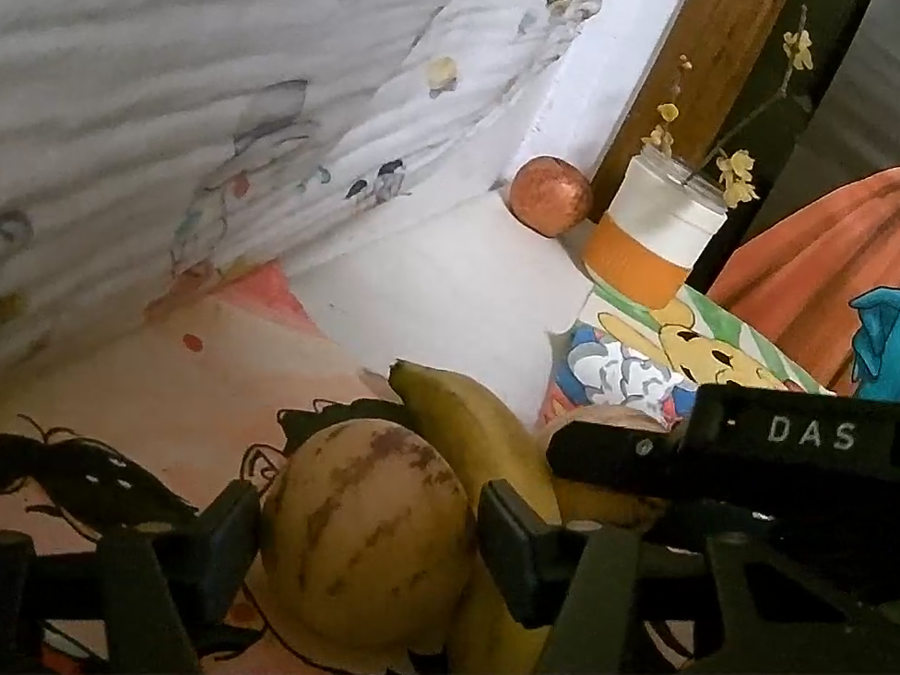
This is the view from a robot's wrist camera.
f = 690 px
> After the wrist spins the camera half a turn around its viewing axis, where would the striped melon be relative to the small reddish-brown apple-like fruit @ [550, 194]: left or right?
Right
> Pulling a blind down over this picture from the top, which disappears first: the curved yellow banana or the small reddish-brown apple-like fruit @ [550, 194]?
The small reddish-brown apple-like fruit
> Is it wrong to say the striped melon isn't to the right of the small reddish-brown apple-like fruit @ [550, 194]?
No
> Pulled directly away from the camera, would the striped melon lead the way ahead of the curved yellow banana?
No
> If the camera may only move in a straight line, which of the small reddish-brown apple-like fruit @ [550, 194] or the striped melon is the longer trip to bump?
The small reddish-brown apple-like fruit
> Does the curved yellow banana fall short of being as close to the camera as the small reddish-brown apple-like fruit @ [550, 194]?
No
